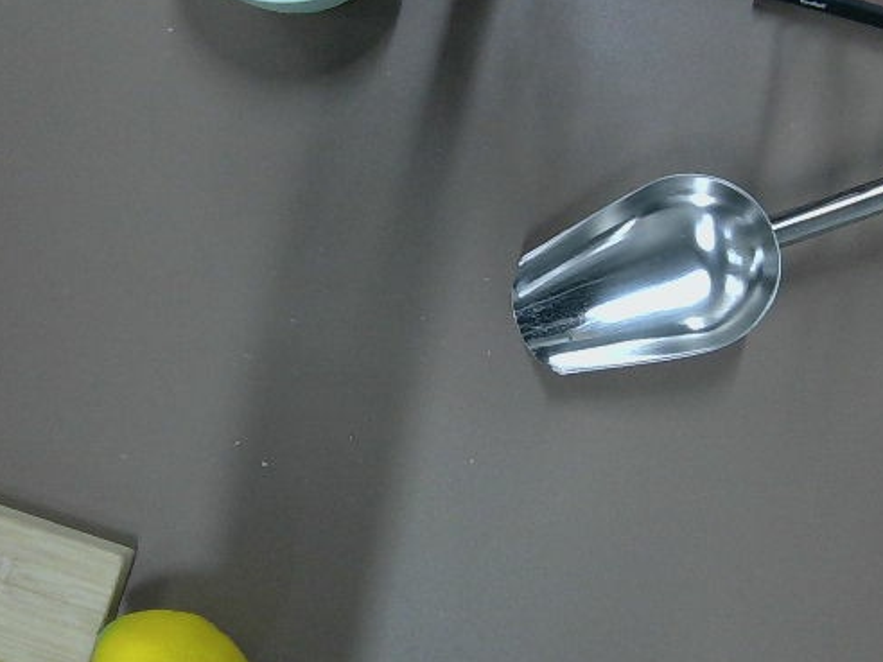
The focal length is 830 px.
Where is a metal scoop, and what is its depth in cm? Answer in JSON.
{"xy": [668, 275], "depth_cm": 46.3}
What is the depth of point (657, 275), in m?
0.464
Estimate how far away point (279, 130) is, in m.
0.489
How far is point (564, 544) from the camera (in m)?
0.472
